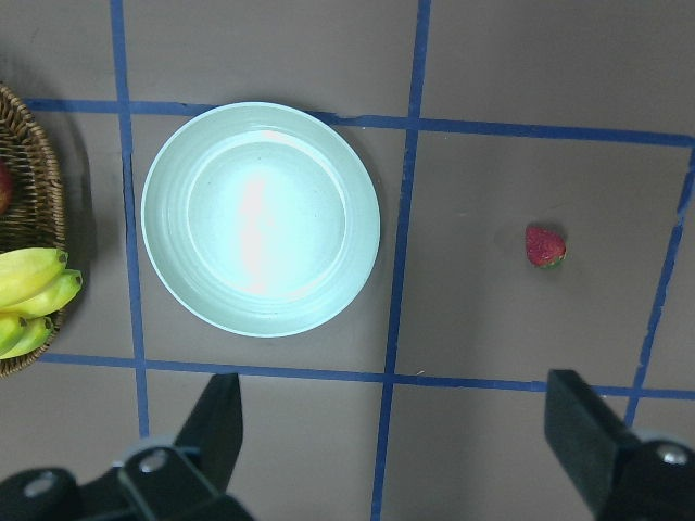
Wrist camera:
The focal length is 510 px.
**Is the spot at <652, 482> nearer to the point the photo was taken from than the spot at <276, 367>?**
yes

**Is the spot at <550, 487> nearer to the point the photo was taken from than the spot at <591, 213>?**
no

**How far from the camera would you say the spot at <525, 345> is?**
Its depth is about 473 millimetres.

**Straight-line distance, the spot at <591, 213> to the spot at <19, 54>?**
Close to 488 millimetres.

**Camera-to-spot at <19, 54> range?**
Roughly 403 millimetres from the viewpoint.

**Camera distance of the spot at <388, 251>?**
It's 446 millimetres away.

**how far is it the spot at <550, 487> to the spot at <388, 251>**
Roughly 305 millimetres.

